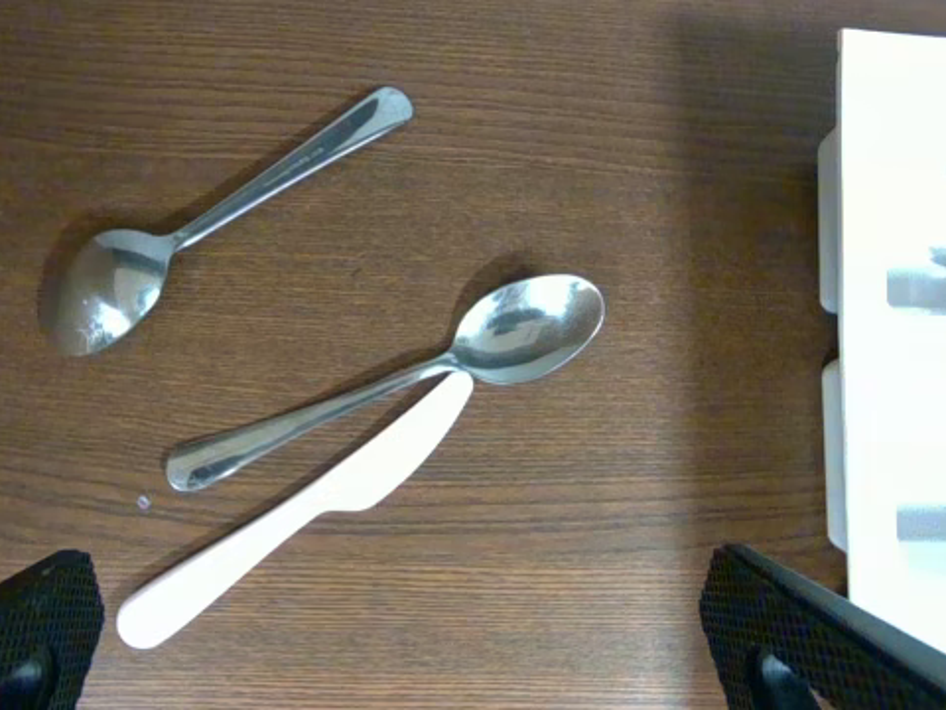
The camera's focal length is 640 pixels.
- After releasing the pale plastic knife located at (353,486), which way in the camera image should the wrist move to get to the spoon located at (529,326), left or right?
- right
- If the items were listed from top to bottom as they appear in the image, would the spoon located at (529,326) come before the pale plastic knife located at (353,486)?
- yes
- To bring the spoon located at (529,326) within the gripper's grasp, should the gripper travel toward the camera image's right side?
- yes
- If pixels are streamed from the bottom row upward, does the spoon located at (529,326) arrive after the pale plastic knife located at (353,486)?
- yes
